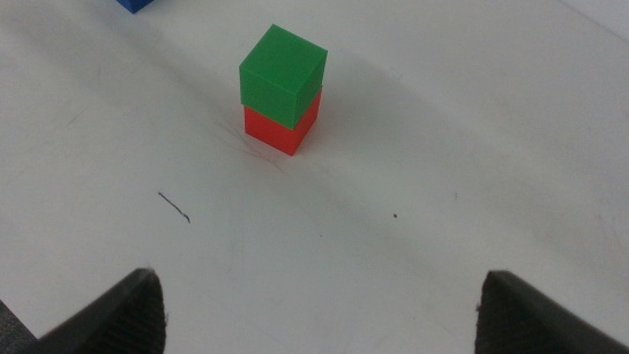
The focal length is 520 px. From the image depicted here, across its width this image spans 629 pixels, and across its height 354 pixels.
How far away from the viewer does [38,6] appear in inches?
20.18

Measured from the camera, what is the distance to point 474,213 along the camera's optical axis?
46.7cm

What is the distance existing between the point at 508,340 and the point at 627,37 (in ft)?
1.978

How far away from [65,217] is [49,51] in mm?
178

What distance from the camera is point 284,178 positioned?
459 millimetres

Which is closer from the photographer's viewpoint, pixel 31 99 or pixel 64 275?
pixel 64 275

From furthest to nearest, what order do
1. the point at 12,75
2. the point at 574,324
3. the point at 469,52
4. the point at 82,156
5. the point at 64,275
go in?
the point at 469,52 > the point at 12,75 > the point at 82,156 > the point at 64,275 > the point at 574,324

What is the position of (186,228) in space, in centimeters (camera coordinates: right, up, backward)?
(-10.6, -4.3, -42.6)

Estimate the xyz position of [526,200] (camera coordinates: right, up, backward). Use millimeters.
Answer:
(190, -21, -481)

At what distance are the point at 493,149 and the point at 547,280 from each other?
0.127m

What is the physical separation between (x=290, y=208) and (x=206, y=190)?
7.4 centimetres

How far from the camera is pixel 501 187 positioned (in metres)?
0.484

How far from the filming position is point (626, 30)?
58.9cm

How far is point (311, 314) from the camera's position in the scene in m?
0.407

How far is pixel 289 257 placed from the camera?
0.426 meters

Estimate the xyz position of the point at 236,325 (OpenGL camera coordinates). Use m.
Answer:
(-0.060, -0.113, -0.396)

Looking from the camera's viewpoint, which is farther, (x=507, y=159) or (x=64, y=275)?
(x=507, y=159)

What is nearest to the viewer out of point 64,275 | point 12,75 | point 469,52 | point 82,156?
point 64,275

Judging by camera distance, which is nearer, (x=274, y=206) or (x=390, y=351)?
(x=390, y=351)

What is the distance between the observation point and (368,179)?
47.0 centimetres

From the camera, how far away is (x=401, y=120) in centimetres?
50.4

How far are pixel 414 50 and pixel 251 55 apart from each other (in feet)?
0.723

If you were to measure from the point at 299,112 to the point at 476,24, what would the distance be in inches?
10.58
